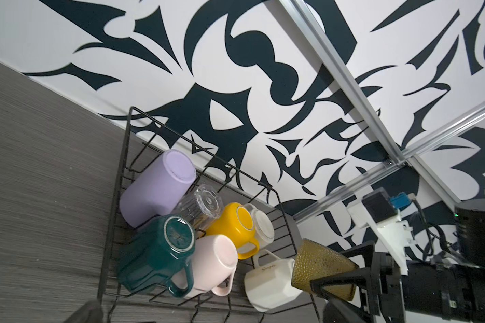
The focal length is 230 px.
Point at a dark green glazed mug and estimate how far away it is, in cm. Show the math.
Location: (157, 252)
Edge pixels: (153, 286), (160, 216)
Apparent size = √((160 − 153)² + (286 − 216)²) = 70 px
Physical size ≈ 9.3 cm
Depth = focal length × physical size ÷ apparent size = 230 × 9.3 ÷ 70 = 30.6 cm
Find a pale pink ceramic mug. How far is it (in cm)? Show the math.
Location: (214, 262)
Edge pixels: (208, 290), (219, 234)
Apparent size = √((219 − 208)² + (290 − 234)²) = 57 px
Physical size ≈ 8.5 cm
Depth = focal length × physical size ÷ apparent size = 230 × 8.5 ÷ 57 = 34.3 cm
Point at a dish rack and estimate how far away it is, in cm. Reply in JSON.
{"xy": [232, 306], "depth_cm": 48.2}
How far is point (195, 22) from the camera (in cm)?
44.1
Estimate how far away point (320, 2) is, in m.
0.442
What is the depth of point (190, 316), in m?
0.406
